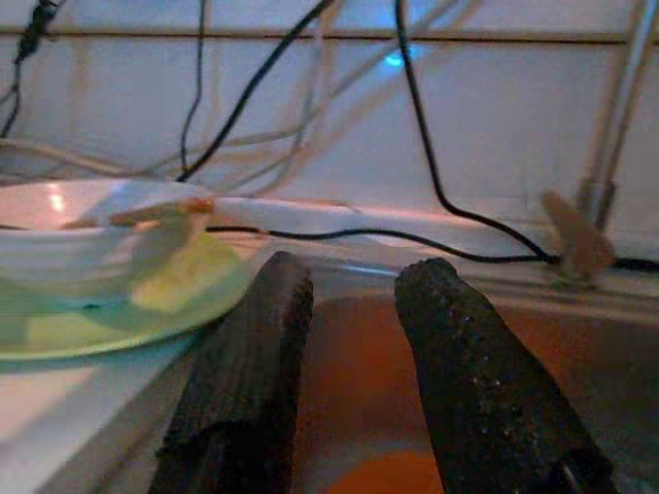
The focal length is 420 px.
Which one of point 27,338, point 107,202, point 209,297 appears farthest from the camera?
point 107,202

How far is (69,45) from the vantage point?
44.1cm

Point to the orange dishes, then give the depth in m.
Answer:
(387, 478), 0.334 m

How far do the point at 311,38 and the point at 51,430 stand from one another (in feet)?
1.170

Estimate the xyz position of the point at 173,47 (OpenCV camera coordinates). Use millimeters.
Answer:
(-157, -200, 419)

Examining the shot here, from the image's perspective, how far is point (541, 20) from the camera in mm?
347

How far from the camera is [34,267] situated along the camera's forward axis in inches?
9.70

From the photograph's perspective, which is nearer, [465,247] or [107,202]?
[107,202]

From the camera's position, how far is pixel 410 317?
0.317 ft

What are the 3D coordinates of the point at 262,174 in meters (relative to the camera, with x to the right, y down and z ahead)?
(-0.071, -0.075, 0.448)

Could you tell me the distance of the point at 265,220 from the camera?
1.497 feet

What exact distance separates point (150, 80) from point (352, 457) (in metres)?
0.419

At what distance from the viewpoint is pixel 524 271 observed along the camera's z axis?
15.17 inches

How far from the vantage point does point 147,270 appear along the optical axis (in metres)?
0.276

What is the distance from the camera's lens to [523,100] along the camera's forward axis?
14.72 inches

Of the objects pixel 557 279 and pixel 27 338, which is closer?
pixel 27 338

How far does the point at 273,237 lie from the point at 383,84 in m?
0.189

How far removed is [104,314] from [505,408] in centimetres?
26.6
